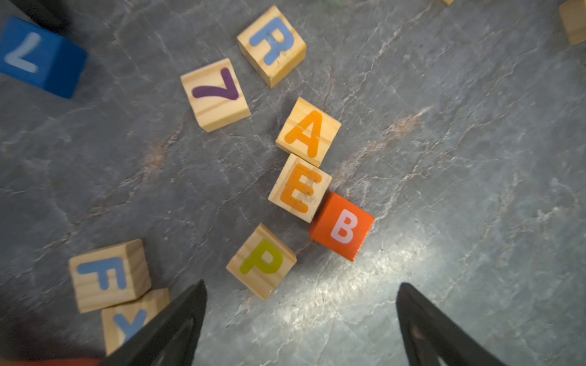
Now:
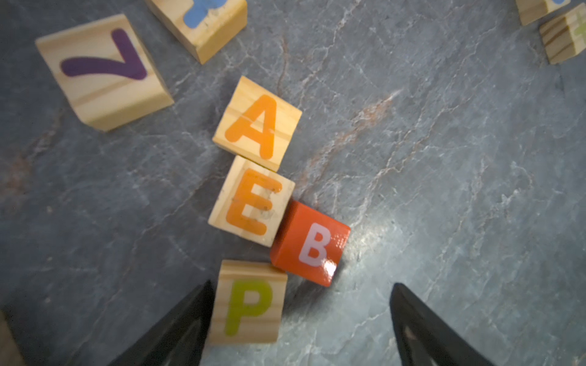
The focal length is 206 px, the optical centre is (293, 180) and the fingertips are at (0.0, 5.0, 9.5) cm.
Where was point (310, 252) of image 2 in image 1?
[340, 231]
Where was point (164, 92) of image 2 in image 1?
[247, 108]
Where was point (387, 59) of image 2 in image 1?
[419, 80]
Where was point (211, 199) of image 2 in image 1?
[269, 184]
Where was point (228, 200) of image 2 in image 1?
[282, 185]
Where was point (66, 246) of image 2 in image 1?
[179, 205]
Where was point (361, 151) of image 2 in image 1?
[390, 157]
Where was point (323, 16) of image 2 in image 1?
[364, 48]
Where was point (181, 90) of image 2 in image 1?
[256, 106]
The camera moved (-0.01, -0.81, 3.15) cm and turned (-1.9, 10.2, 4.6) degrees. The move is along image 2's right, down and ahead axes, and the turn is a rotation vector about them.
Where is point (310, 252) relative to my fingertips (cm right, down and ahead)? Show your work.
Match in image 1: (340, 231)
Lens distortion: small
Corrected for the turn = (340, 231) rotated by (1.9, -10.2, -4.6) degrees = (306, 220)
Parallax in y = 220 - 252 = -32 px
Pixels from centre = 220 - 180 = 40 px
Depth = (focal length * move down - pixels from centre * move ahead) / parallax = (206 * (-0.81) - 40 * 3.15) / (-32) = (-166.86 - 126) / (-32) = -292.86 / (-32) = 9.2 cm
Right of the camera ~ 0.7 cm
Down from the camera ~ 3.0 cm
Offset = (right, down, depth) - fingertips = (0.7, 3.0, 9.2) - (0.0, 5.0, 9.5) = (0.7, -2.0, -0.3) cm
Between the fingers? no
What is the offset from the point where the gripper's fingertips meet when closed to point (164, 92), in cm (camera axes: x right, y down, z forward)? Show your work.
Match in image 1: (247, 108)
Lens distortion: small
Corrected for the turn = (247, 108) rotated by (1.9, -10.2, -4.6) degrees = (199, 101)
Parallax in x = 199 - 164 = 35 px
Pixels from centre = 199 - 293 = -94 px
Depth = (focal length * move right - pixels from centre * move ahead) / parallax = (206 * (-0.01) - (-94) * 3.15) / 35 = (-2.06 - (-296.1)) / 35 = 294.04 / 35 = 8.4 cm
Right of the camera ~ -5.3 cm
Down from the camera ~ -3.4 cm
Offset = (right, down, depth) - fingertips = (-5.3, -3.4, 8.4) - (0.0, 5.0, 9.5) = (-5.3, -8.4, -1.1) cm
Between the fingers? no
